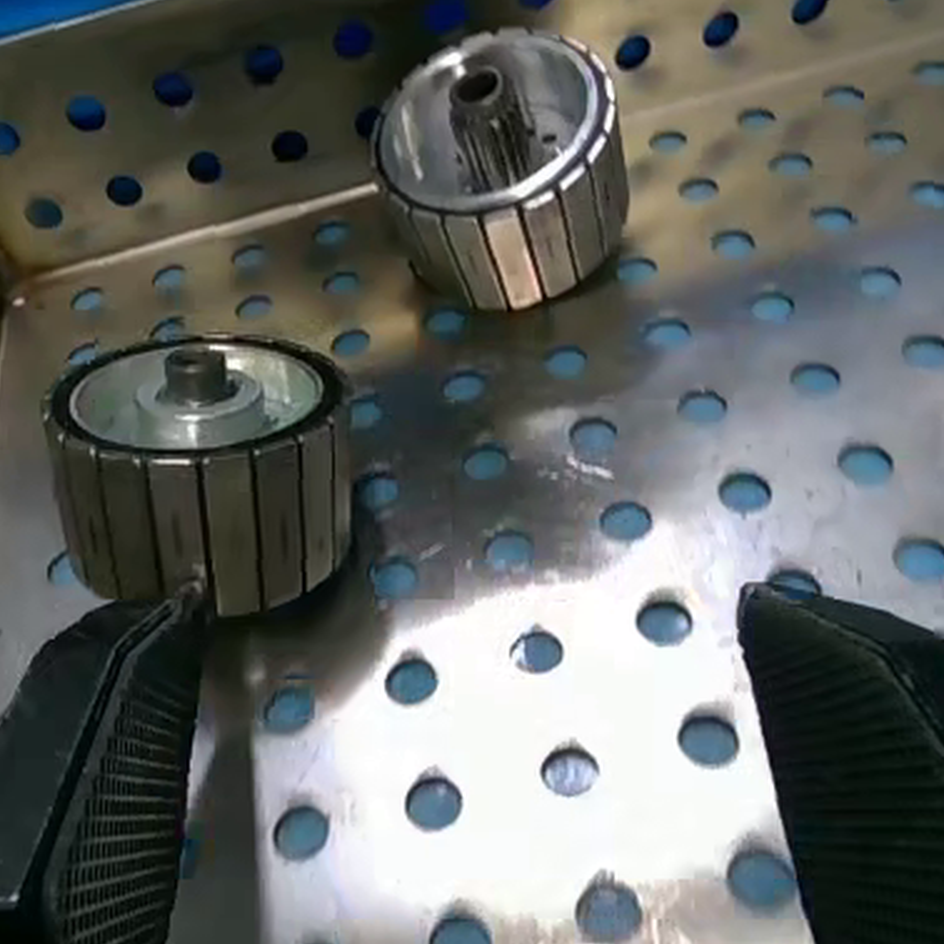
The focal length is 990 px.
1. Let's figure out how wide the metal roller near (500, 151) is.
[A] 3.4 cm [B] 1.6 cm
A
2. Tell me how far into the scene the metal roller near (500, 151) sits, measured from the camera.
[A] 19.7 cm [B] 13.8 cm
B
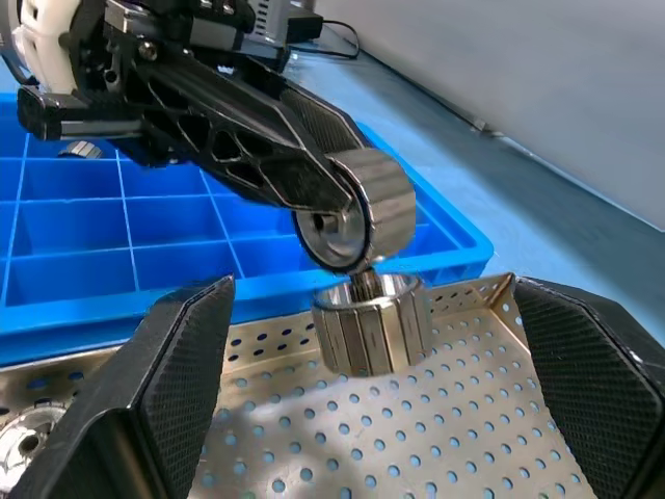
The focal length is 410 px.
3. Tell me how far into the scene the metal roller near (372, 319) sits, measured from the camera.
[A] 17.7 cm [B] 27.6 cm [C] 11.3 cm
C
